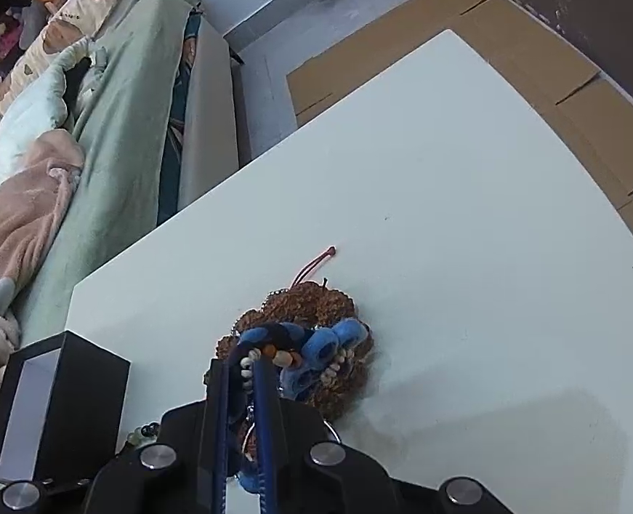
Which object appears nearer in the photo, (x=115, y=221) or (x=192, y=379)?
(x=192, y=379)

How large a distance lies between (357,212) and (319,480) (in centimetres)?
20.4

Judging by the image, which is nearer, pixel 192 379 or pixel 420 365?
pixel 420 365

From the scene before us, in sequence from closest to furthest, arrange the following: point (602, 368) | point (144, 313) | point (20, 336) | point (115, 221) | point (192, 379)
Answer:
point (602, 368) < point (192, 379) < point (144, 313) < point (20, 336) < point (115, 221)

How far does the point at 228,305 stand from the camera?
0.29 metres

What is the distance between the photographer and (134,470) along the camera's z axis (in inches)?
2.81

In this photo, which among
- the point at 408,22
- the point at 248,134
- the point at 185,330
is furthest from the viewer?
the point at 248,134

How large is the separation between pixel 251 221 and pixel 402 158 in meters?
0.12

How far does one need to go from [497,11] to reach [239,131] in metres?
0.83

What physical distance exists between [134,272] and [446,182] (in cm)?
27.9

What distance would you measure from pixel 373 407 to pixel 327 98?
3.616ft

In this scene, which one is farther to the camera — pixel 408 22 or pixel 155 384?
pixel 408 22

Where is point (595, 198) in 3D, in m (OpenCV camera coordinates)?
(0.130, -0.026, 0.176)

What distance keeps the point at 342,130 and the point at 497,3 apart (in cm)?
98.3

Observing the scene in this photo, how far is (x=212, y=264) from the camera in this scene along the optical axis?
1.047 feet

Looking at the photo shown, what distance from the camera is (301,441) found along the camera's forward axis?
0.08m

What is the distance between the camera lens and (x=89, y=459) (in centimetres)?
25.2

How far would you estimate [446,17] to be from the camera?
1056mm

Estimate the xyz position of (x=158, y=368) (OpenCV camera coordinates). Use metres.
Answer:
(-0.109, 0.080, 0.295)

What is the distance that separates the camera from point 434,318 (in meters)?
0.20

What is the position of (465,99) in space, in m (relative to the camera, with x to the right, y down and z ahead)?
(0.095, -0.094, 0.253)

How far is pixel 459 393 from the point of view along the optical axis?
17.6 centimetres

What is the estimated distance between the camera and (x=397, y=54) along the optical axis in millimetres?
1096
